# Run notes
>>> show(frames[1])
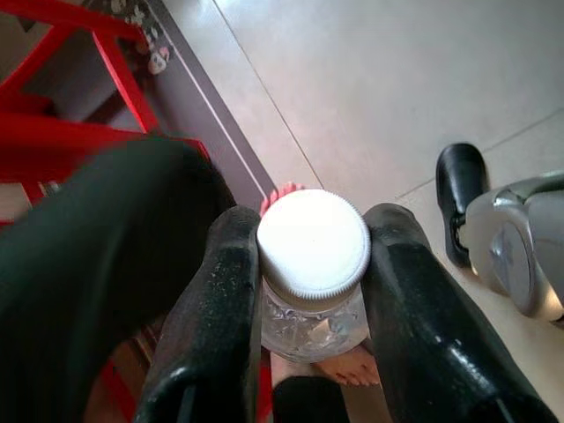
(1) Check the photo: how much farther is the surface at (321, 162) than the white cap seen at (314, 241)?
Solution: Along the optical axis, the surface at (321, 162) is offset behind the white cap seen at (314, 241) by 592 millimeters.
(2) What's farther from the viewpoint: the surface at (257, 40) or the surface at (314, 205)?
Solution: In this photo, of the surface at (257, 40) and the surface at (314, 205), the more distant one is the surface at (257, 40).
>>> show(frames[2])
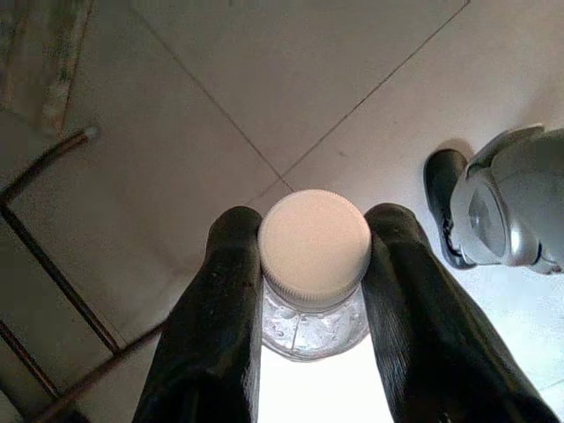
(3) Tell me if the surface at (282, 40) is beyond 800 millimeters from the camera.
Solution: No
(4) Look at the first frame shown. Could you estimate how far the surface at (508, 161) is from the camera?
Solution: Along the camera's viewing axis, the surface at (508, 161) is 587 millimeters out.
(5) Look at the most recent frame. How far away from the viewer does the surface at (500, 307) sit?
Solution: The surface at (500, 307) appears at a camera distance of 602 millimeters.
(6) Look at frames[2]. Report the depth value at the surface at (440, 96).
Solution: Relative to the camera, the surface at (440, 96) sits at a depth of 551 millimeters.
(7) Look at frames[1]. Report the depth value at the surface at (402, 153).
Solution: The estimated depth of the surface at (402, 153) from the camera is 630 millimeters.
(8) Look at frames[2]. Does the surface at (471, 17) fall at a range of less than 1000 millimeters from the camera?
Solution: Yes
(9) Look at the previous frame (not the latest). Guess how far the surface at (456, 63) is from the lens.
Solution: The surface at (456, 63) appears at a camera distance of 585 millimeters.
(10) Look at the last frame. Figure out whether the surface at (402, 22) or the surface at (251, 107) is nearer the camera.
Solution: Of the surface at (251, 107) and the surface at (402, 22), the one in front from the camera's view is the surface at (402, 22).
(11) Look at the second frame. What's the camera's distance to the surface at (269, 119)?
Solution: The surface at (269, 119) is at a depth of 633 millimeters.
